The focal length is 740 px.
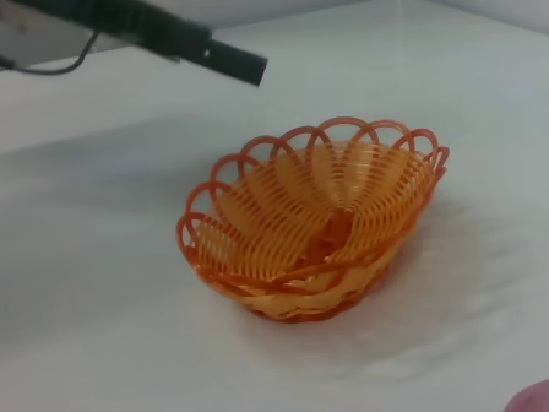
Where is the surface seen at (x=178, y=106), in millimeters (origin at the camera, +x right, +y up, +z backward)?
(-84, 88, -663)

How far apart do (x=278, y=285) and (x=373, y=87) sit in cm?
36.5

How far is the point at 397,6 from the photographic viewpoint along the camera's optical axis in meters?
0.922

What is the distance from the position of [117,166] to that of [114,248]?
0.128 m

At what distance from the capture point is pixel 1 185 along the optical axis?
0.543 metres

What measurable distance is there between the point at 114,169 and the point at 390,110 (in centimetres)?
22.0

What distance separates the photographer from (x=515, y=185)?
0.453 meters

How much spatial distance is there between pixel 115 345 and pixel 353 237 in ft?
0.433

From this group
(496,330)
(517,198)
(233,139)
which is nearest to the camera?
(496,330)

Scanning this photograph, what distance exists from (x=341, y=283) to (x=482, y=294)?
7.7 cm

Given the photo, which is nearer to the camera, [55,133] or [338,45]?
[55,133]

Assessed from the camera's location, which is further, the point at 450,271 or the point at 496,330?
the point at 450,271

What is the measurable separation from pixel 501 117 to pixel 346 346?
0.296 metres

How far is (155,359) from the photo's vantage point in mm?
339

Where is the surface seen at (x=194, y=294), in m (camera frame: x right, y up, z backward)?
(-0.041, -0.046, -0.384)

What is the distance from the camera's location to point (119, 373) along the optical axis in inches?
13.13

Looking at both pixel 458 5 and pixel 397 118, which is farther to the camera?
pixel 458 5

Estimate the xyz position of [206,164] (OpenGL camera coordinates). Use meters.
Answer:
(-0.049, 0.029, -0.538)

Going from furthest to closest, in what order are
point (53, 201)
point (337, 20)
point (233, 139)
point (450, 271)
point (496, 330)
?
point (337, 20), point (233, 139), point (53, 201), point (450, 271), point (496, 330)

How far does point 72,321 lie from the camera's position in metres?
0.375

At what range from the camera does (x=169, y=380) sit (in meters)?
0.324

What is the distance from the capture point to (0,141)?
2.060ft

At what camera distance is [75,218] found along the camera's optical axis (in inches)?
18.88
